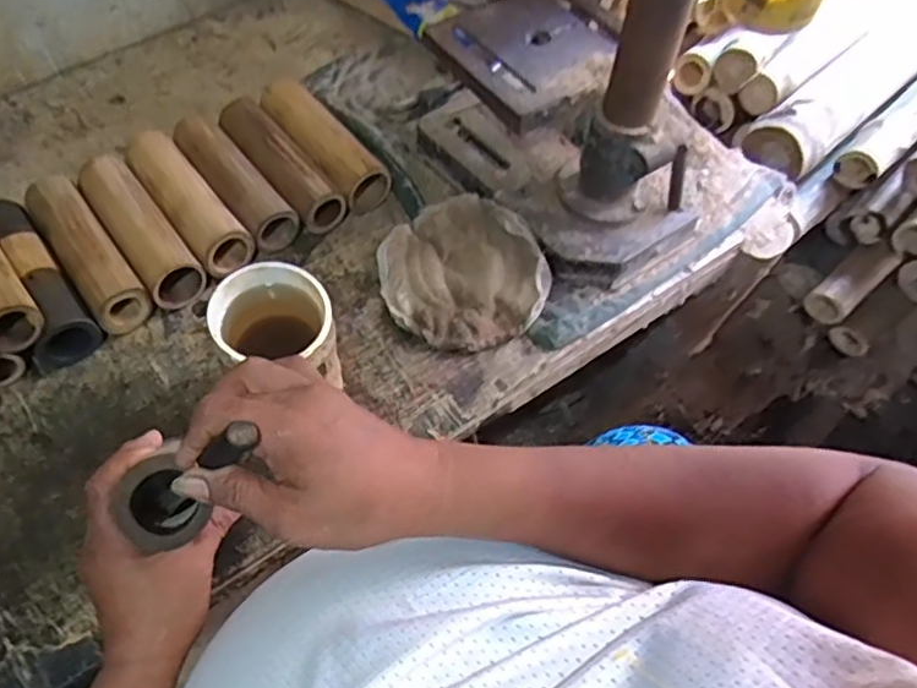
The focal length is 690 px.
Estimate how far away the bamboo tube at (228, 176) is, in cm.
71.8
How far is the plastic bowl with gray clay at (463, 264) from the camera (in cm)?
66.9
